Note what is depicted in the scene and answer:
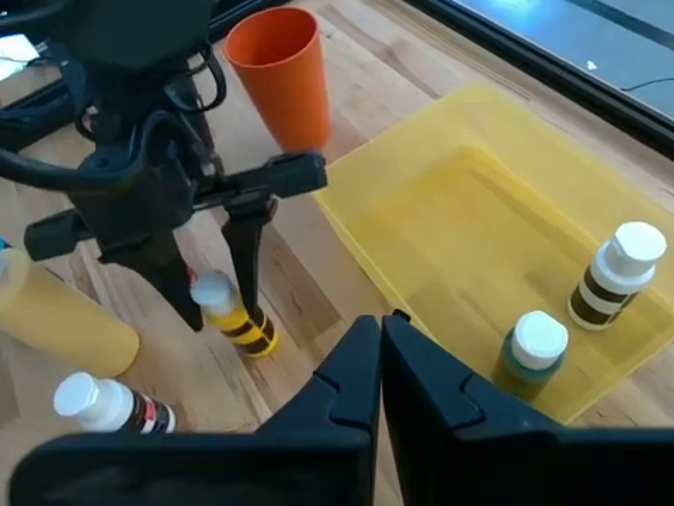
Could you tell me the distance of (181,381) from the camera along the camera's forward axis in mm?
377

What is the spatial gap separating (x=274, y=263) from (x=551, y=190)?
0.252m

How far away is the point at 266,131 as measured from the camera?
0.517 metres

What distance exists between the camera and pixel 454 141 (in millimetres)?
435

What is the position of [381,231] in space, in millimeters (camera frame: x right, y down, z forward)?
(41, -20, 418)

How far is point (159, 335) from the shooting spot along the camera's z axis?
404mm

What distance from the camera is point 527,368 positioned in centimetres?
25.1

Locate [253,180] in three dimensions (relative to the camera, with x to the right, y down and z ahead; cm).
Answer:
(-4.9, -4.3, 26.9)

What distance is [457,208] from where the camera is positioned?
0.416 meters

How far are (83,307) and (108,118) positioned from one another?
0.162 meters

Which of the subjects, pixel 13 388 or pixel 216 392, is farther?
pixel 13 388

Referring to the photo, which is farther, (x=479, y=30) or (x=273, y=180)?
(x=479, y=30)

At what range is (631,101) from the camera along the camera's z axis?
1.376 feet

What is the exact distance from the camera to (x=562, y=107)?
0.455 metres

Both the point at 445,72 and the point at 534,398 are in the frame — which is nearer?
the point at 534,398

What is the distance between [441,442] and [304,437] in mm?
33

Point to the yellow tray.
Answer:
(473,226)

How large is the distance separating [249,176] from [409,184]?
0.207 m
